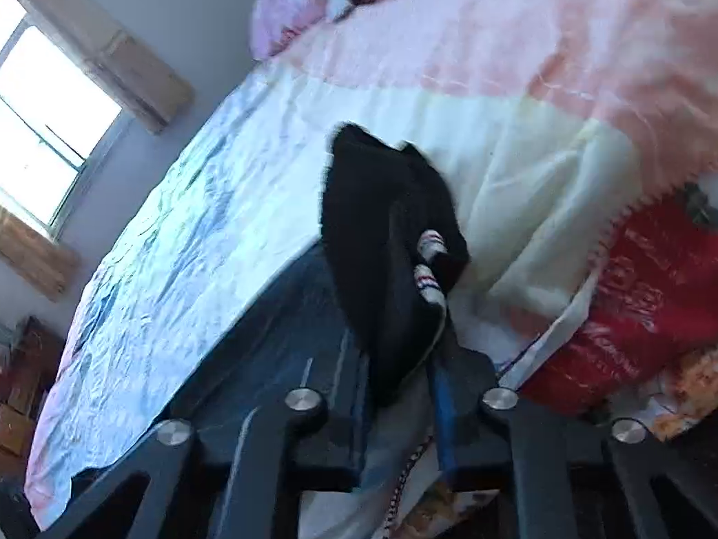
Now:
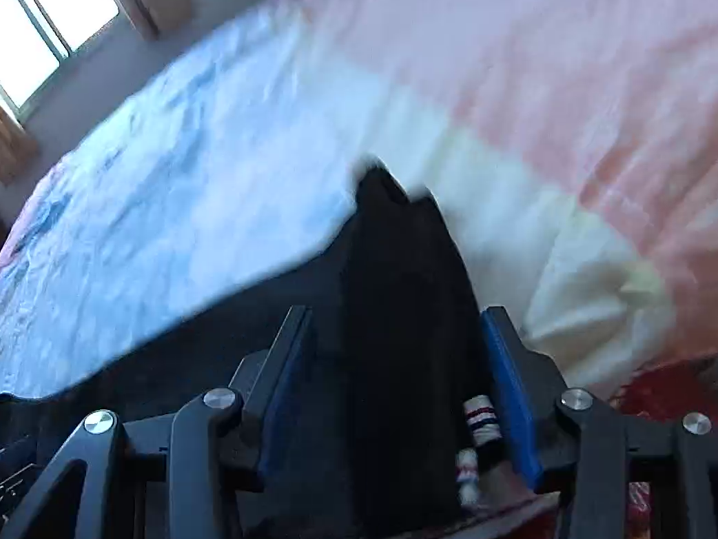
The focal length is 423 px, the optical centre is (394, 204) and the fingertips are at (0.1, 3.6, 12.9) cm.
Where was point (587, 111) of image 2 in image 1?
[527, 38]
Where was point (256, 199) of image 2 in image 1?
[282, 219]
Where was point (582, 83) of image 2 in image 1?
[521, 20]
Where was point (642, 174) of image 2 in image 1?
[578, 67]
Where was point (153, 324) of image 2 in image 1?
[209, 345]
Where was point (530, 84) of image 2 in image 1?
[481, 39]
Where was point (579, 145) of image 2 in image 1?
[522, 65]
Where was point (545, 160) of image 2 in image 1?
[497, 86]
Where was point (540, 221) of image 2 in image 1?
[496, 124]
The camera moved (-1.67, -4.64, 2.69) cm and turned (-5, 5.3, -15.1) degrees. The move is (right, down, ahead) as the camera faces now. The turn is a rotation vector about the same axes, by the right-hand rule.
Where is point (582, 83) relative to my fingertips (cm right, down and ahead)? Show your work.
Match in image 1: (521, 20)
Lens distortion: noticeable, but triangulation still works here
With the camera's turn undone = (521, 20) rotated by (5, -5.3, 15.1) degrees = (532, 16)
Shift in y = 16 − 83 = -67 px
Pixels from centre = 16 − 204 = -188 px
Depth = (focal length × move down − pixels from centre × move ahead) / shift = (423 × (-4.64) − (-188) × 2.69) / (-67) = (-1962.72 − (-505.72)) / (-67) = -1457 / (-67) = 21.7 cm
Right of the camera ≈ 10.7 cm
Down from the camera ≈ -6.8 cm
Offset = (right, down, depth) − fingertips = (10.7, -6.8, 21.7) − (0.1, 3.6, 12.9) = (10.6, -10.4, 8.8) cm
Between the fingers? no
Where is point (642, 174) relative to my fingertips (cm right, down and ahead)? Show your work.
Match in image 1: (578, 67)
Lens distortion: too large to triangulate
Depth by eye ≈ 13.6 cm
Right of the camera ≈ 9.1 cm
Down from the camera ≈ -1.1 cm
Offset = (right, down, depth) − fingertips = (9.1, -1.1, 13.6) − (0.1, 3.6, 12.9) = (9.0, -4.7, 0.7) cm
Between the fingers? no
